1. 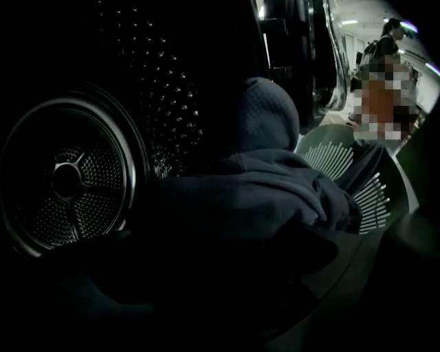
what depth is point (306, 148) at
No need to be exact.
It's about 228 mm away.
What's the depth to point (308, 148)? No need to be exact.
That's 230 mm.
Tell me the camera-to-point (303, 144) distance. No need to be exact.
Close to 193 mm.
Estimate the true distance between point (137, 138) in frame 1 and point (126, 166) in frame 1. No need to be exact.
115 mm
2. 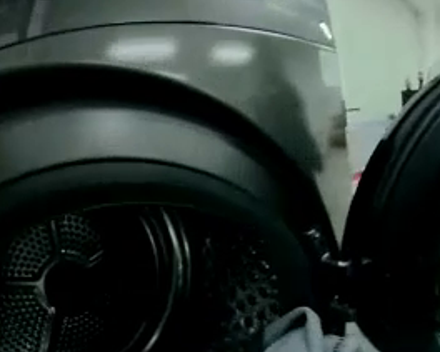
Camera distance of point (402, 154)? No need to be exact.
Approximately 177 mm.
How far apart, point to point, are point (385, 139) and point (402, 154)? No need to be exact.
24 mm or so.
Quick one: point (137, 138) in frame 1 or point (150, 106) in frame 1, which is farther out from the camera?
It would be point (137, 138) in frame 1.
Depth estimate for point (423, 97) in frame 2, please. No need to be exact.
About 179 mm.
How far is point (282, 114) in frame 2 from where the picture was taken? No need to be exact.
Estimated at 185 mm.
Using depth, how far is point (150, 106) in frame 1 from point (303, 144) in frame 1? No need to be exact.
I get 416 mm.
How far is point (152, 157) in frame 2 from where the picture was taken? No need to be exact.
Estimated at 140 mm.
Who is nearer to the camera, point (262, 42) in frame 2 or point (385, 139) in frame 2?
That would be point (262, 42) in frame 2.
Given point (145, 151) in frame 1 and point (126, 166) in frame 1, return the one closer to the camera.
Point (126, 166) in frame 1 is closest.
